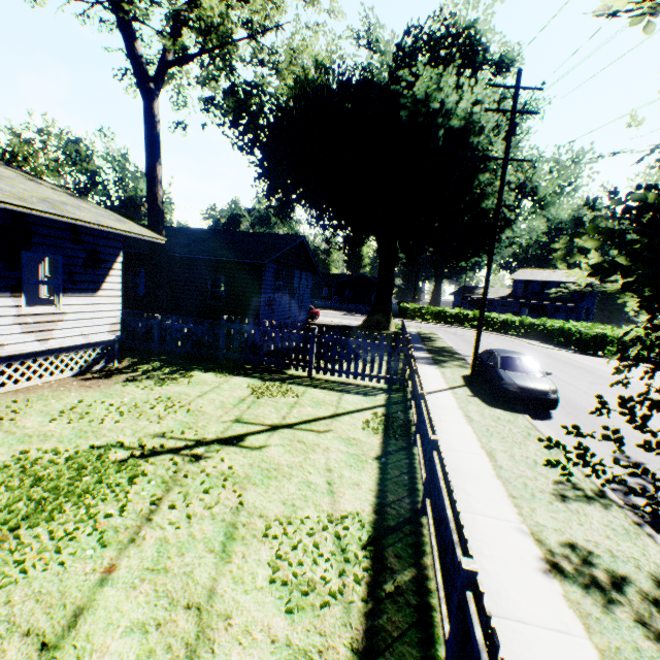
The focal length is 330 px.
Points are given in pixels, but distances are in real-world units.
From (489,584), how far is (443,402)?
23.4 feet

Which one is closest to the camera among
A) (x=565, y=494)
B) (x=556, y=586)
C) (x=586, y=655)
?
(x=586, y=655)

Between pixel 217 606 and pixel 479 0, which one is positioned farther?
pixel 479 0

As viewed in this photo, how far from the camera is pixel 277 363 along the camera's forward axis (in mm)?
13008

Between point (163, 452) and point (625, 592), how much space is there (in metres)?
7.27

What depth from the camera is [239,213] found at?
70812 mm

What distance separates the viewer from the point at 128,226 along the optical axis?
10.6 meters

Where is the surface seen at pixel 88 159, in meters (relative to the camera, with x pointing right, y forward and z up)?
(-58.49, 79.81, 41.28)

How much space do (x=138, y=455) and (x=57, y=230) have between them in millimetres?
7029

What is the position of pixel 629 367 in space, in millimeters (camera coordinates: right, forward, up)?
(2676, 2947, -336)

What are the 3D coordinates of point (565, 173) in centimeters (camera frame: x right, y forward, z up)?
(1815, 2542, 1204)

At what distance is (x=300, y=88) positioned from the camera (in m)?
19.8

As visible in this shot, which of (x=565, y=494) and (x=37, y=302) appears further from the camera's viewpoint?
(x=37, y=302)

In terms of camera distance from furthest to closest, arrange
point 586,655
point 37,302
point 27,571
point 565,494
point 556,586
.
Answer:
point 37,302 → point 565,494 → point 556,586 → point 27,571 → point 586,655

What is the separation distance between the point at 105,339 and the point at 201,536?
8982 mm

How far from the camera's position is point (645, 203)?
2.29 meters

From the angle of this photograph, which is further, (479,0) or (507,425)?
(479,0)

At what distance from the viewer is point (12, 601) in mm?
3326

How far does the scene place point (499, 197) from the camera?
41.5ft

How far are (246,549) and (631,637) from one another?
4.35 m

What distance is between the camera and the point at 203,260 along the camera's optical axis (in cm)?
1803

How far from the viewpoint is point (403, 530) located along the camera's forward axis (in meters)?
4.89

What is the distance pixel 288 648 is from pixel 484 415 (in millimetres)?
8533
